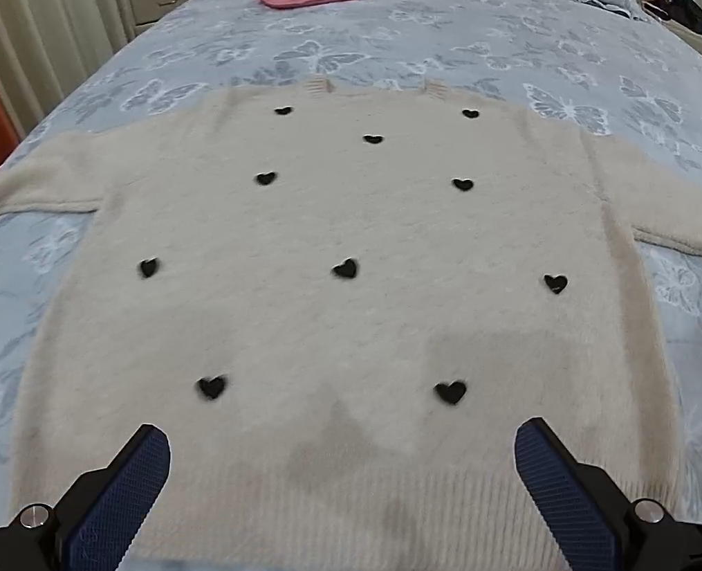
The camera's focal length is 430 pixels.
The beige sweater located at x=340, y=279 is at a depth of 31.9cm.
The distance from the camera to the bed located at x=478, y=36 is 68.9cm.
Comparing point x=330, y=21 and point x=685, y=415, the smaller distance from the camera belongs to point x=685, y=415.
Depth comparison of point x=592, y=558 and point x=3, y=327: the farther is point x=3, y=327.
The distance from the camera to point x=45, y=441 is 23.4cm.
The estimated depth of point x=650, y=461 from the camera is 21.0cm.
